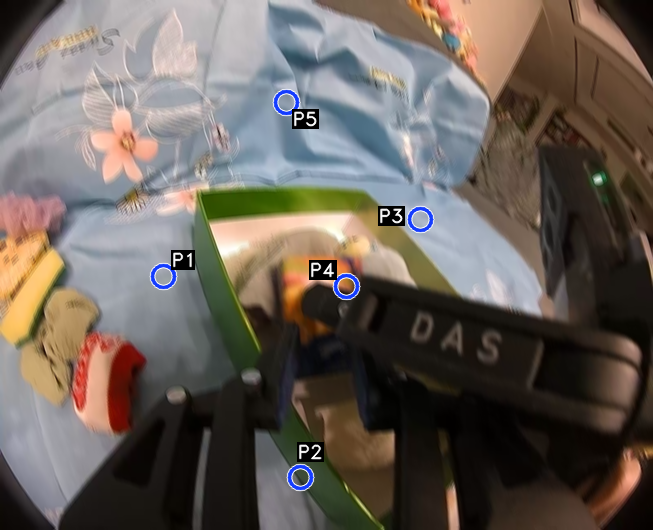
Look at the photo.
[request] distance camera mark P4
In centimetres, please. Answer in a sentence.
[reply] From where the picture was taken, mark P4 is about 14.3 cm away.
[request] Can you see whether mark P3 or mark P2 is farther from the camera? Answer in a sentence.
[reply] Between mark P2 and mark P3, the one that lies farther from the camera is mark P3.
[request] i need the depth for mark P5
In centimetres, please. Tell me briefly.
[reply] Measured from the camera, mark P5 is 31.8 cm away.
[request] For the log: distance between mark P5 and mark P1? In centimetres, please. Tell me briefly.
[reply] From mark P5 to mark P1 it is 29.9 cm.
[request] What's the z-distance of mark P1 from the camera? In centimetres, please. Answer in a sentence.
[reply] The range from the camera to mark P1 is 19.4 cm.
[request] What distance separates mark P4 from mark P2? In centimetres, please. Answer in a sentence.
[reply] The 3D distance between mark P4 and mark P2 comes to 13.2 cm.
